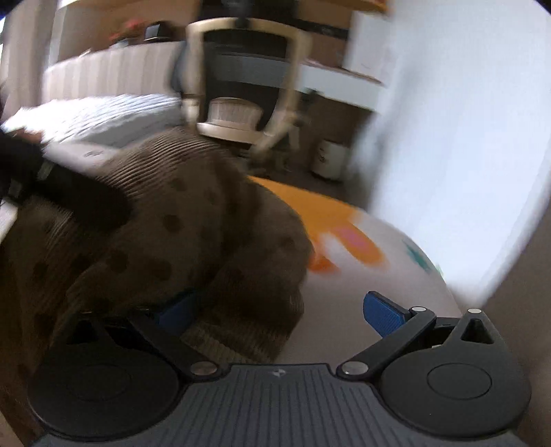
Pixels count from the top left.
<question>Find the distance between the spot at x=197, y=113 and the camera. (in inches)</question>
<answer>37.6 in.</answer>
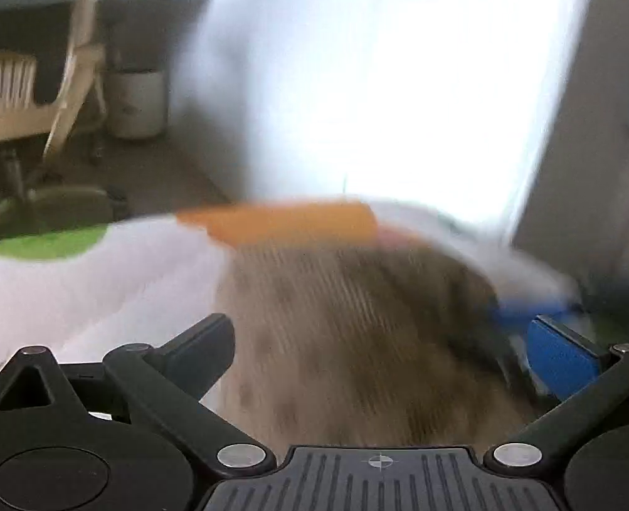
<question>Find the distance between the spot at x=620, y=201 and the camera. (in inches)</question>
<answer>38.7 in.</answer>
